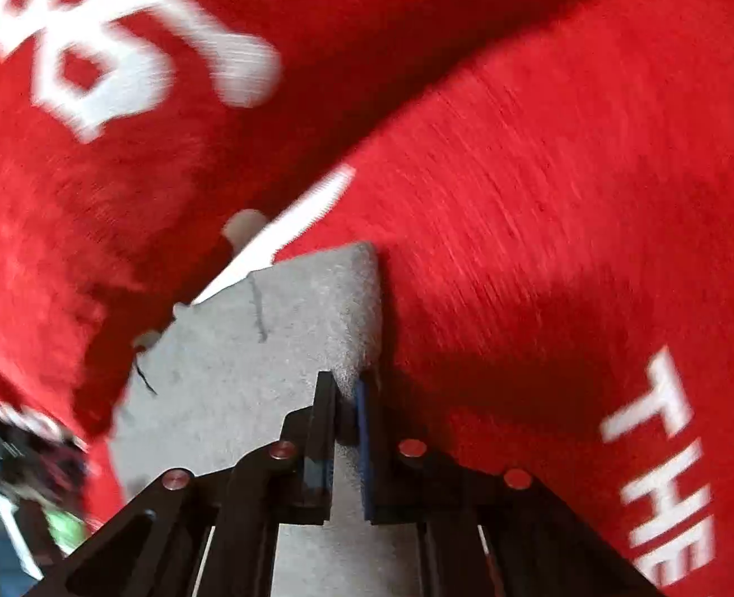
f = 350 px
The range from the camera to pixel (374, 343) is 14.2 centimeters.
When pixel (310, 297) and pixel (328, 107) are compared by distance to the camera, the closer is pixel (328, 107).
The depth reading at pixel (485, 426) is 12.2 centimeters.
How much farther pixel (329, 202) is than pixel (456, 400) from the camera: 5.4 centimeters.
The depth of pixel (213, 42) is 8.8 centimeters.
